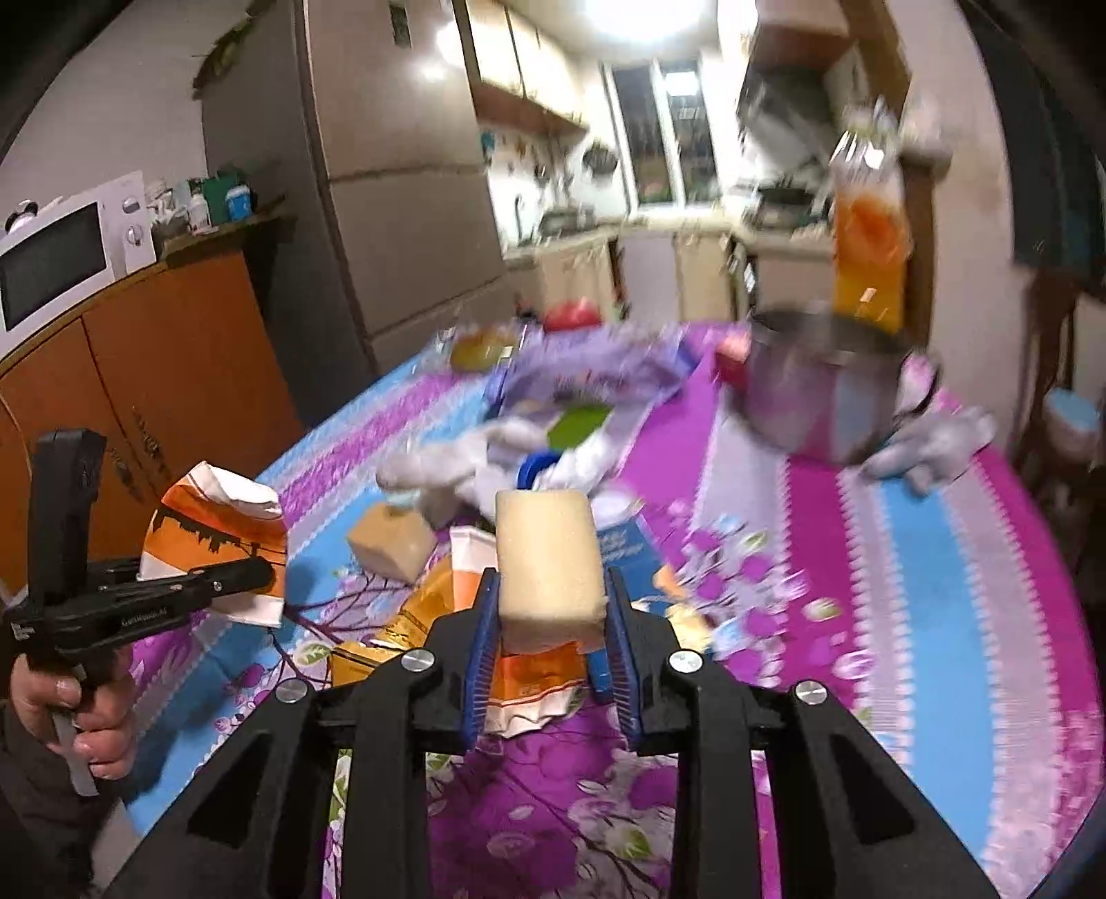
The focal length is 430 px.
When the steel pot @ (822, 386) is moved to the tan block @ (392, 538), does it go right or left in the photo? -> left
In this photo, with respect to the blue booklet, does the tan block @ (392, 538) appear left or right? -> left
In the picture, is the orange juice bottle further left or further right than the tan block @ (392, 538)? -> right
